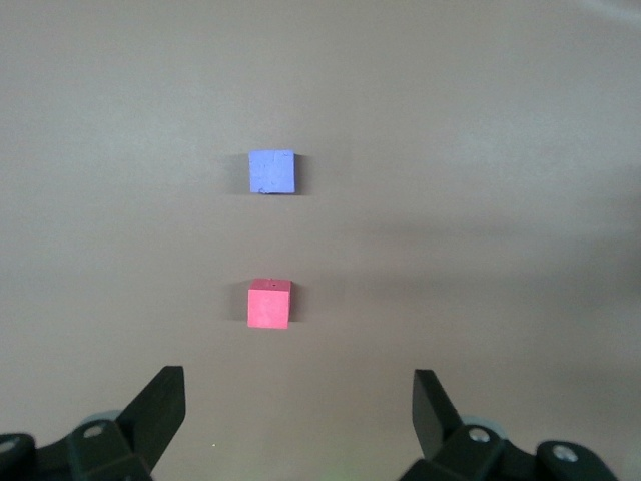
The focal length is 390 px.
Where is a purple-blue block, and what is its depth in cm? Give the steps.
Location: (270, 165)
Edge pixels: (249, 172), (293, 172)
Span in the image = 293 - 249 = 44 px
Real span ≈ 6.1 cm
Depth = focal length × real span / span in the image = 390 × 6.1 / 44 = 54.1 cm
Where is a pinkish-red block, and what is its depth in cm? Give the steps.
Location: (267, 310)
Edge pixels: (268, 328), (270, 279)
Span in the image = √((270 - 268)² + (328 - 279)²) = 49 px
Real span ≈ 7.7 cm
Depth = focal length × real span / span in the image = 390 × 7.7 / 49 = 61.3 cm
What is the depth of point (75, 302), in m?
0.62
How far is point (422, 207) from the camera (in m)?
0.62
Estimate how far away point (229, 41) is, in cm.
56.4
